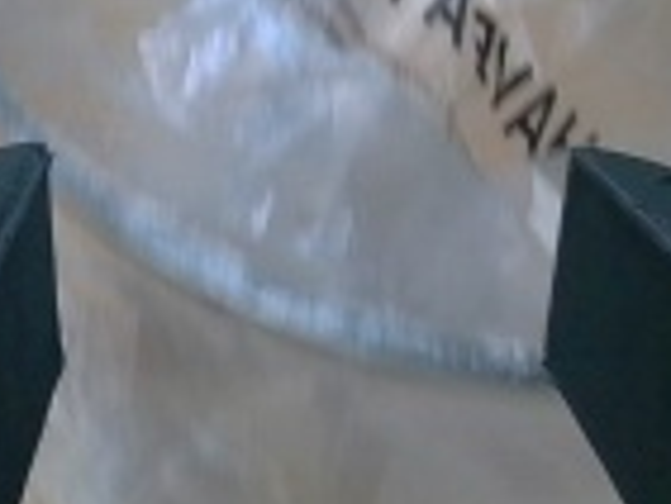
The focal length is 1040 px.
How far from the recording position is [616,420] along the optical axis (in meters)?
0.099

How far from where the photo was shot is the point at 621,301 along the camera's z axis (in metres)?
0.099

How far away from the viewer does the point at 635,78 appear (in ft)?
0.682

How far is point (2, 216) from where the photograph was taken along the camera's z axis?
9.1 cm

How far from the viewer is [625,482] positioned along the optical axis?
9.8 cm

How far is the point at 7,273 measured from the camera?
0.087 metres

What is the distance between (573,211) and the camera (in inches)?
4.30

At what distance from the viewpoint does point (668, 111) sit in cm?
20.7

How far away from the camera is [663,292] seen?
0.299 ft
